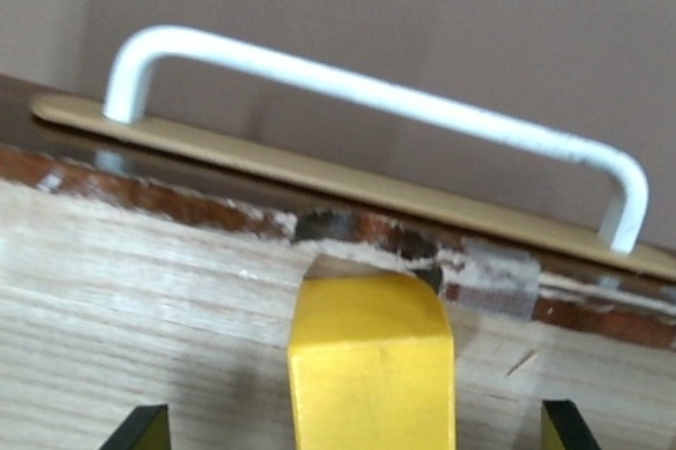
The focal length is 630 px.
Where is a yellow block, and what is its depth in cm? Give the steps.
Position in the image: (371, 337)
Endpoints: (291, 382), (453, 371)
Size in pixels = √((453 - 291)² + (382 - 371)²) = 162 px
True size ≈ 4.8 cm
Depth = focal length · true size / size in pixels = 630 · 4.8 / 162 = 18.7 cm
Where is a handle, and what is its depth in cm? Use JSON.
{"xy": [158, 43], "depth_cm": 17.5}
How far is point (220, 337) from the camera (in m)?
0.23
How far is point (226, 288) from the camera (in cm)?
22.7
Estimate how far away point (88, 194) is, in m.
0.15
